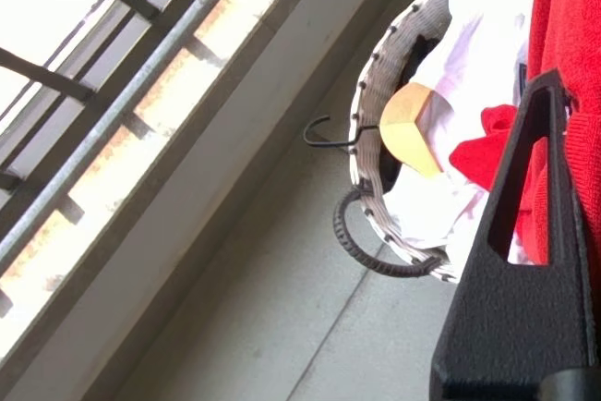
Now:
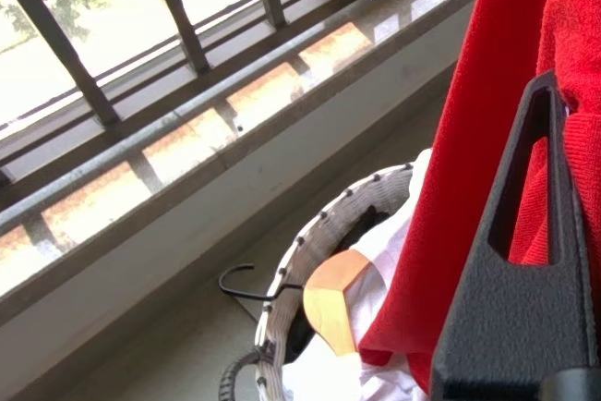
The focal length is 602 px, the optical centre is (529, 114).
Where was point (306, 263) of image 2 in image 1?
[375, 103]
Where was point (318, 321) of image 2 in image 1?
[400, 152]
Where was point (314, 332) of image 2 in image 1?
[400, 162]
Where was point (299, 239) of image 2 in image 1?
[361, 84]
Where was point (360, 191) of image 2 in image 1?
[404, 25]
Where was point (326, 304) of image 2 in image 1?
[402, 136]
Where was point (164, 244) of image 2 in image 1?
[248, 112]
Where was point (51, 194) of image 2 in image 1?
[133, 93]
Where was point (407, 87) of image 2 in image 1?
out of view
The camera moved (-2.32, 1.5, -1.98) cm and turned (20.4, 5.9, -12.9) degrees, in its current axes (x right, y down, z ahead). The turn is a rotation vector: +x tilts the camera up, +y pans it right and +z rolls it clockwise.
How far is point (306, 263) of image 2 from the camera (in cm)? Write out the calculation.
Match in image 1: (375, 103)
Lens distortion: small
Without the rotation = (375, 103) rotated by (-20.4, -5.9, 12.9) degrees = (279, 281)
Parallax in x = 279 - 306 = -27 px
Pixels from centre = 279 - 529 = -250 px
Depth = (focal length * move right - pixels from centre * move ahead) / parallax = (602 * (-2.32) - (-250) * (-1.98)) / (-27) = (-1396.64 - 495) / (-27) = -1891.64 / (-27) = 70.1 cm
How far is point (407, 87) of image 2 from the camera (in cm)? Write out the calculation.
Match in image 1: out of view, so can't triangulate
Depth ≈ 117.4 cm
